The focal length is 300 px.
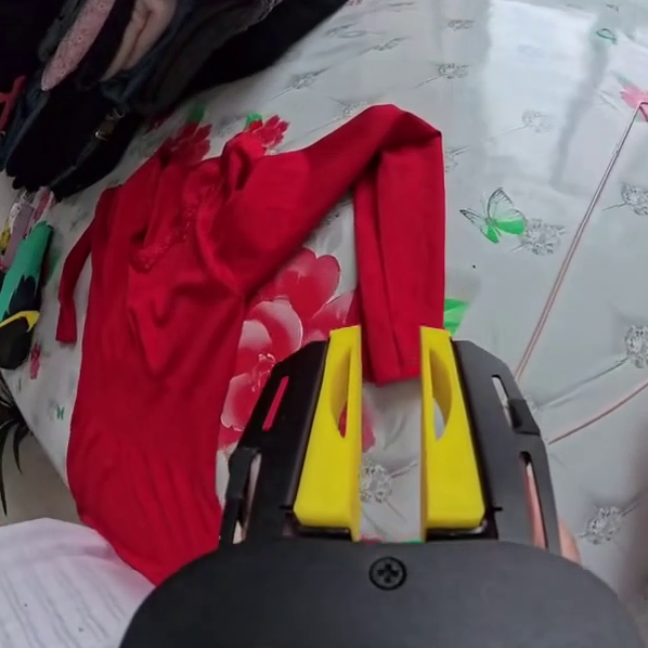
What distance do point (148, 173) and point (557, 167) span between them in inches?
19.56

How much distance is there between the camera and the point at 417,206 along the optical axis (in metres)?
0.23

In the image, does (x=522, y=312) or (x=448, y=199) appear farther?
(x=448, y=199)

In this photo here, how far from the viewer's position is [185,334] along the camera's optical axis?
0.30 meters

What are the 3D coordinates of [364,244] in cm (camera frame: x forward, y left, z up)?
(23.9, -3.2, 6.4)

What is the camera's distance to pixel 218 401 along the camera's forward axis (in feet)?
0.89

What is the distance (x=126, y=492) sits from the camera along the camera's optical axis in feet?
0.99

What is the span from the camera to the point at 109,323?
0.36 meters

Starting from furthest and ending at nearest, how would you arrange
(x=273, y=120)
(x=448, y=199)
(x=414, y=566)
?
(x=273, y=120) > (x=448, y=199) > (x=414, y=566)

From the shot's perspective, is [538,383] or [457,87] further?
[457,87]

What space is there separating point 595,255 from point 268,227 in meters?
0.28

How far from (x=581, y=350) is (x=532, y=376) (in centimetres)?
4.4

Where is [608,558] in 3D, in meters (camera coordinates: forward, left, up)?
(0.120, -0.212, -0.185)

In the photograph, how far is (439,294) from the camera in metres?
0.21

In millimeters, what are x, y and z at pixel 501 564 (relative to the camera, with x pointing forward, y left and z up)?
(37, -30, -43)

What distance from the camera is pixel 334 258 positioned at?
0.26 meters

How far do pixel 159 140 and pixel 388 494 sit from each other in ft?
1.98

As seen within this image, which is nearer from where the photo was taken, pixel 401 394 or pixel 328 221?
pixel 401 394

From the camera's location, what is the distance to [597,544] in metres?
0.13

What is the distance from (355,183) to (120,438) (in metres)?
0.39

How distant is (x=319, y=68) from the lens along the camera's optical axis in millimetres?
328

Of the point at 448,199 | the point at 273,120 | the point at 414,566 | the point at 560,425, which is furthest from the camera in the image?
the point at 273,120

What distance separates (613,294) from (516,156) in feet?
0.48
